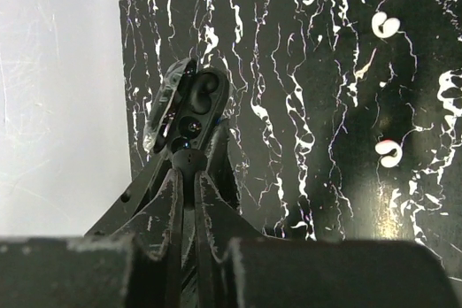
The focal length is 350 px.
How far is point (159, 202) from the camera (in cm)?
10.6
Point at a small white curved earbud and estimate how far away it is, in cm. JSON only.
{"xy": [386, 146], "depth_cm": 36.5}
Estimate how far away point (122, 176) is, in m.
0.752
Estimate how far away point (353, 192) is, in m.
0.397
